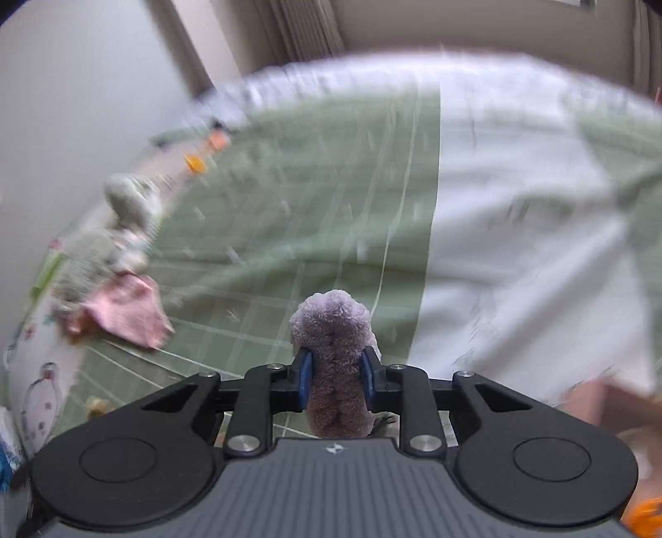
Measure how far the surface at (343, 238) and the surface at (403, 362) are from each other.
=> 17.3 cm
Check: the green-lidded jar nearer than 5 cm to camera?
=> Not visible
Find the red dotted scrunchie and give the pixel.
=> Not in frame
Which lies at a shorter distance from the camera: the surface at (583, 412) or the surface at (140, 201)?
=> The surface at (583, 412)
